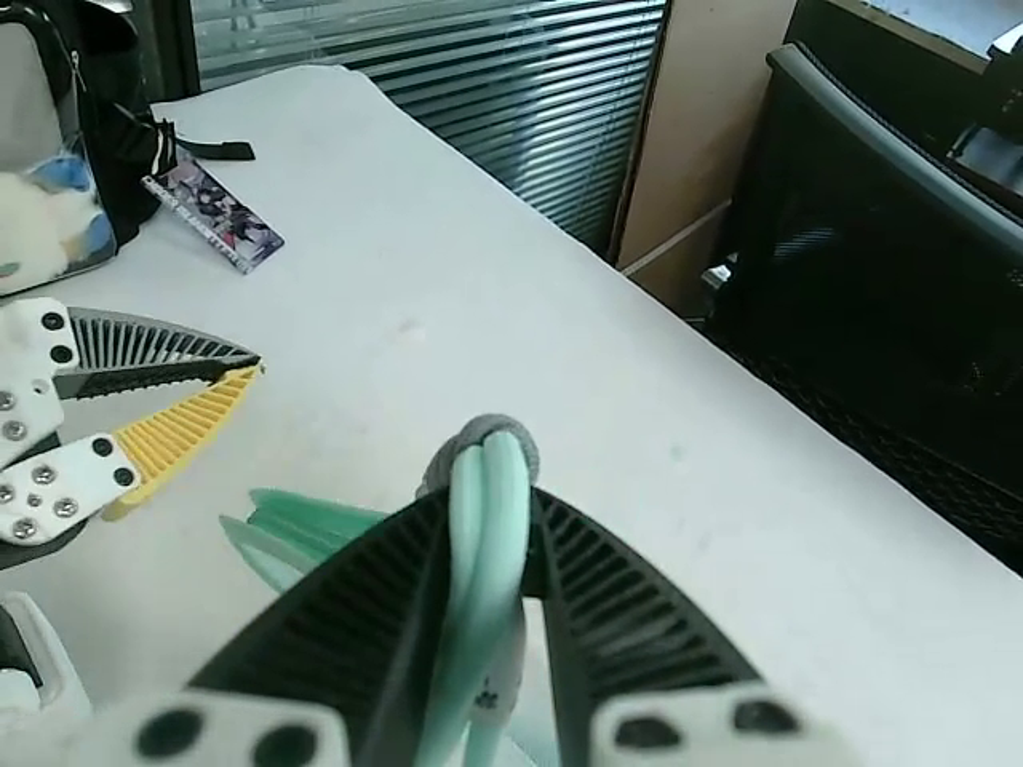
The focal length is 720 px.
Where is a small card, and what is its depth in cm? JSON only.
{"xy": [226, 222], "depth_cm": 56.3}
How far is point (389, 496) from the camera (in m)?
0.45
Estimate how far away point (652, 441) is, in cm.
52.0
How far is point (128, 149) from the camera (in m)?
0.51
